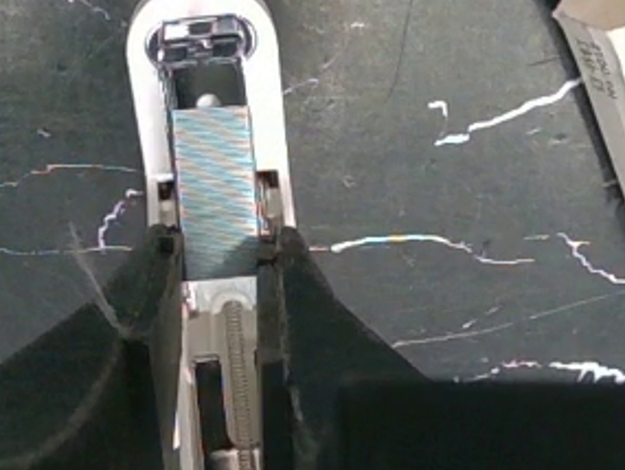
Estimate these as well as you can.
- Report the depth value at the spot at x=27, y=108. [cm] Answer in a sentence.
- The spot at x=27, y=108 sits 17.9 centimeters from the camera.
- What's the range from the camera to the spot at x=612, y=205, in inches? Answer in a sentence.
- From where the picture was taken, the spot at x=612, y=205 is about 8.1 inches away.
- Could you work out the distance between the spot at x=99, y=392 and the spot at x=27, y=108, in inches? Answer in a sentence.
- The distance from the spot at x=99, y=392 to the spot at x=27, y=108 is 4.4 inches.
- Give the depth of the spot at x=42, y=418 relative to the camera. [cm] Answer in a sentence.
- The spot at x=42, y=418 sits 7.4 centimeters from the camera.
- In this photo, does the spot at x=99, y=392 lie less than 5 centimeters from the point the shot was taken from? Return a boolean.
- False
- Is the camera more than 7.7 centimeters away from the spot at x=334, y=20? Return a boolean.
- True
